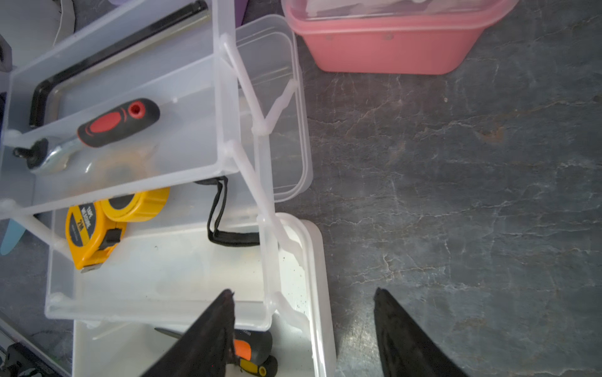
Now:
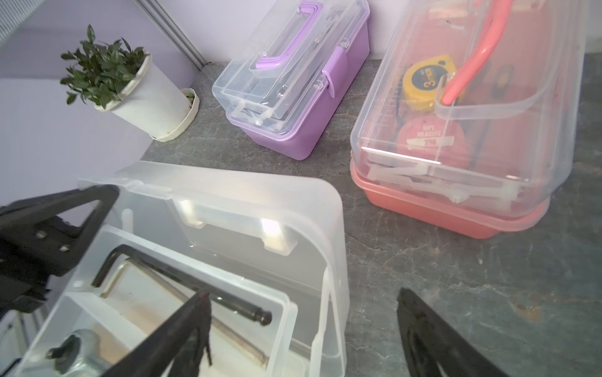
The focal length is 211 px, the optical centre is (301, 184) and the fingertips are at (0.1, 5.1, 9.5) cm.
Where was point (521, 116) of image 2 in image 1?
out of view
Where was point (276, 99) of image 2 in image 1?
out of view
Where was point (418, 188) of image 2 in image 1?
[374, 3]
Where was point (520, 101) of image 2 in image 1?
out of view
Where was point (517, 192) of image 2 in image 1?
out of view
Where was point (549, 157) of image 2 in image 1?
out of view
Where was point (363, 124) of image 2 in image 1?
out of view
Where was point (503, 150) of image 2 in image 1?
out of view
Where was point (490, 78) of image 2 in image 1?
out of view
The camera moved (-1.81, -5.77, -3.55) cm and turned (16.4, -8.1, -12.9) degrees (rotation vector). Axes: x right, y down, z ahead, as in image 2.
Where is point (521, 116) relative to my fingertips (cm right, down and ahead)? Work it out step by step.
Match in image 1: out of view, so can't triangulate
Depth ≈ 13.8 cm
Right of the camera ≈ 14.4 cm
Down from the camera ≈ -4.2 cm
Offset = (right, down, depth) - fingertips = (14.4, -4.2, 13.8) - (0.1, 5.1, 9.5) = (14.3, -9.3, 4.3) cm
Would the fingertips close on that exact spot? no
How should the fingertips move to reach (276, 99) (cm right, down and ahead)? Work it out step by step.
Match in image 1: out of view, so can't triangulate
Depth ≈ 27.1 cm
Right of the camera ≈ -3.2 cm
Down from the camera ≈ -10.2 cm
Offset = (right, down, depth) - fingertips = (-3.2, -10.2, 27.1) - (0.1, 5.1, 9.5) = (-3.3, -15.3, 17.6) cm
Would the fingertips close on that exact spot? no
